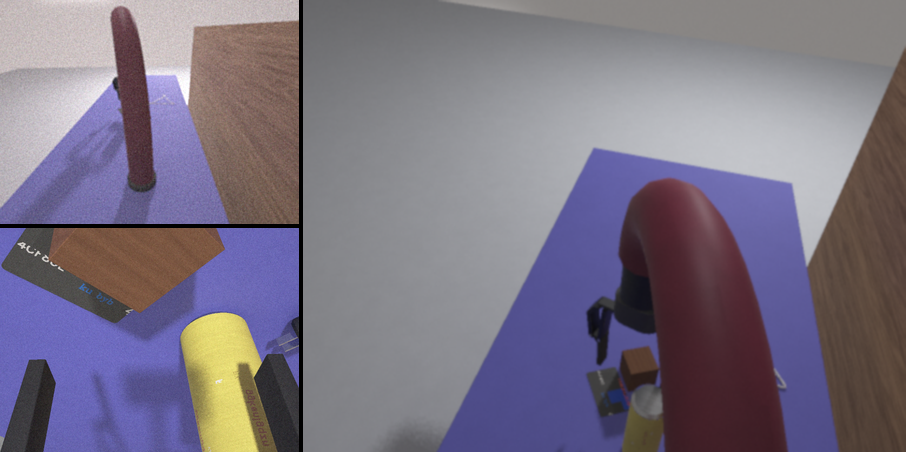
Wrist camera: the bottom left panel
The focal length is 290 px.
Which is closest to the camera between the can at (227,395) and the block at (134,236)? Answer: the block
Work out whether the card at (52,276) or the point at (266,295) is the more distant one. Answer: the point at (266,295)
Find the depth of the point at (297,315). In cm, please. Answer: 23.4 cm
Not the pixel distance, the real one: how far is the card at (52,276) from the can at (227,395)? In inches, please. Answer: 5.0 in
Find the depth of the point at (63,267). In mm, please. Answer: 114 mm
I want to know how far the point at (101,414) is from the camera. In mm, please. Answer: 353 mm
